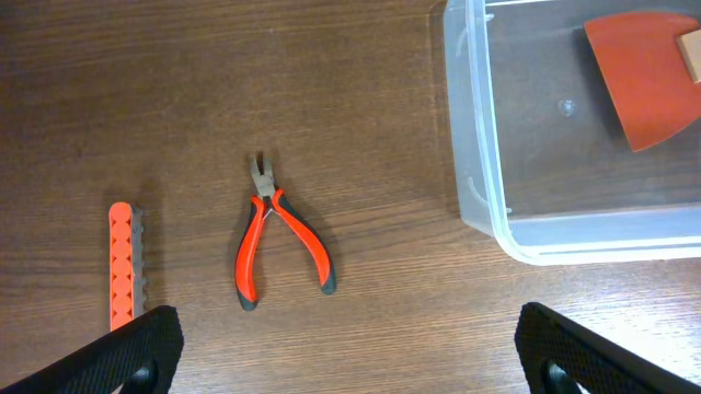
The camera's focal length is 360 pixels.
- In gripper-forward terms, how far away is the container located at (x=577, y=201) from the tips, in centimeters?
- 16.1 cm.
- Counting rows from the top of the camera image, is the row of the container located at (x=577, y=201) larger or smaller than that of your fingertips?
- The row number is smaller for the container located at (x=577, y=201).
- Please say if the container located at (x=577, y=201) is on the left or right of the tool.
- The container located at (x=577, y=201)? right.
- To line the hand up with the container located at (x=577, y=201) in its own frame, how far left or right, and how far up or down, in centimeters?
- It's 16.6 cm right and 4.5 cm down.
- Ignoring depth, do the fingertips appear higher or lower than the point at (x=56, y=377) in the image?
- The fingertips are higher in the image.
